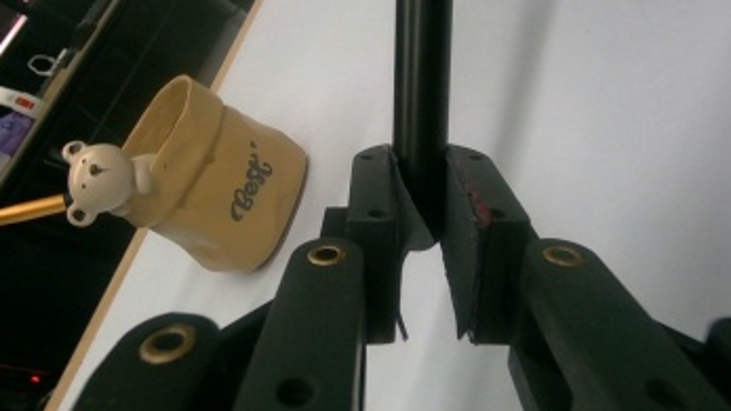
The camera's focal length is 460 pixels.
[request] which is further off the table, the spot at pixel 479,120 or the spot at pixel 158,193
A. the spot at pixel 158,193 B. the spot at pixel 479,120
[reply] A
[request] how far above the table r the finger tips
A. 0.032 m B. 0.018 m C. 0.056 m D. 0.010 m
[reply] C
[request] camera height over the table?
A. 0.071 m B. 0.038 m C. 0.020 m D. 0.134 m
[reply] D
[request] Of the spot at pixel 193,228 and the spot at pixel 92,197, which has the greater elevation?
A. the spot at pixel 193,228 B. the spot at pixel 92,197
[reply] B
